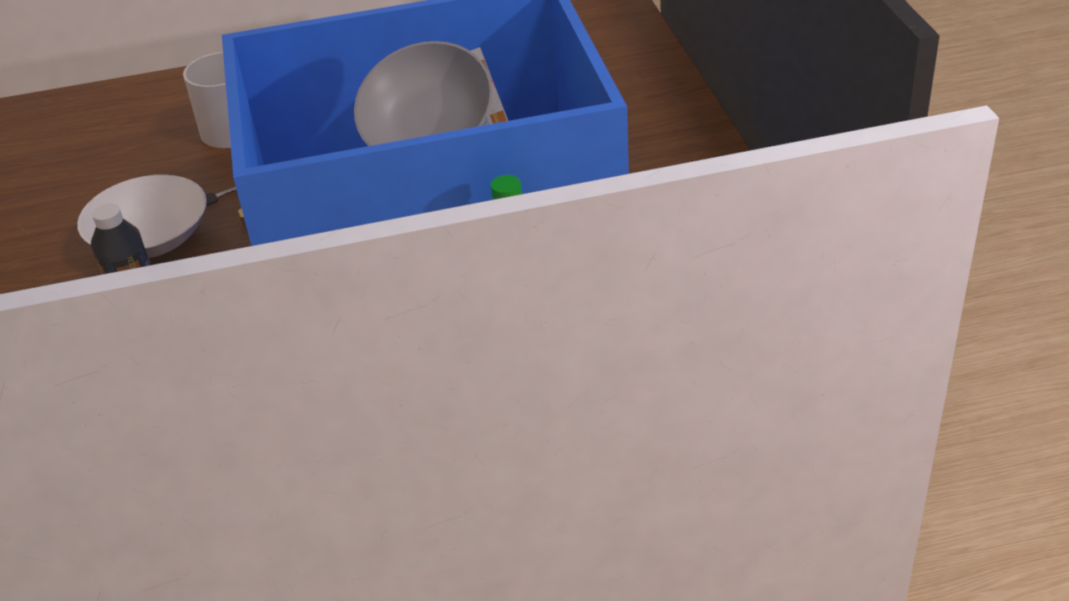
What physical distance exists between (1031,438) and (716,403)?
3.823 ft

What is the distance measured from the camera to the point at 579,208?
1000mm

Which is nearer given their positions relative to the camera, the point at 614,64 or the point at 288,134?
the point at 288,134

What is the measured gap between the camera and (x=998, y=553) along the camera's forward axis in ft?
6.438

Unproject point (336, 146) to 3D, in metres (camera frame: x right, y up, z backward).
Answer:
(-0.245, 0.191, -1.612)

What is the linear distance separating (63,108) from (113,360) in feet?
3.147

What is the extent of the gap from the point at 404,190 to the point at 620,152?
0.749ft

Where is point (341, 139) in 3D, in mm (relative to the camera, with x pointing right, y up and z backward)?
(-238, 199, -1608)

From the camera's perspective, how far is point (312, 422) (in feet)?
3.533

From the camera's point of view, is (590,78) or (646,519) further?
(590,78)

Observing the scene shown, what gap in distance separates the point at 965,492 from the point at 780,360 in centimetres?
104.1

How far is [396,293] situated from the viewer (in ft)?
3.318

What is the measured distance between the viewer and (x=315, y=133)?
159.4 centimetres

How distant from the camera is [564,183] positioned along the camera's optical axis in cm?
136.7

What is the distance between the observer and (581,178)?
136.8 cm

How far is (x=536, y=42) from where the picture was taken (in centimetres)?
158.3

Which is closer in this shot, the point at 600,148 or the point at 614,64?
the point at 600,148
